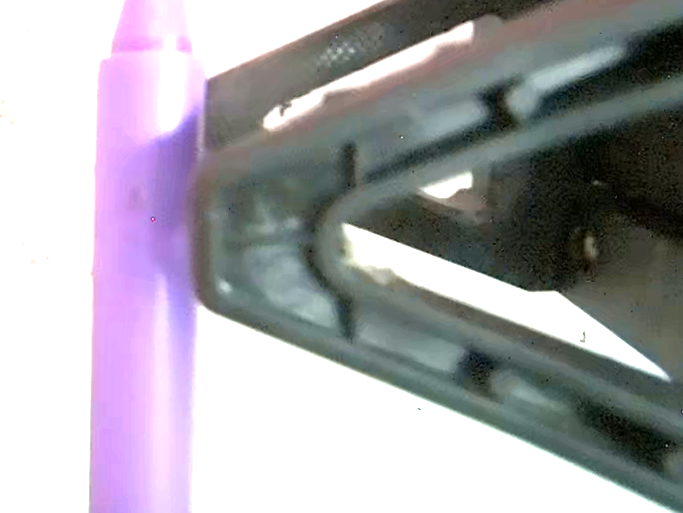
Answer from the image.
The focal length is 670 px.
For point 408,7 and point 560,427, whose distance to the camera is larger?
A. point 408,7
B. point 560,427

A. point 408,7

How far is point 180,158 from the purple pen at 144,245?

1.1 cm

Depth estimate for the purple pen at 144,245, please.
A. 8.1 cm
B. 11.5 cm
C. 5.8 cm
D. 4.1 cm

A. 8.1 cm

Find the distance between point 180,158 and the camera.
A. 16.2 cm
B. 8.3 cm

B. 8.3 cm

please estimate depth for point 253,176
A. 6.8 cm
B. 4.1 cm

A. 6.8 cm

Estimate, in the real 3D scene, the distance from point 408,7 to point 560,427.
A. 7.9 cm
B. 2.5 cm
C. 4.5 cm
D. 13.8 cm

A. 7.9 cm

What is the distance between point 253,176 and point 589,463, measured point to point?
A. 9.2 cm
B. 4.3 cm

B. 4.3 cm

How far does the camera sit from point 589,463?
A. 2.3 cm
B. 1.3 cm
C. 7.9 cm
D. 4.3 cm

C. 7.9 cm

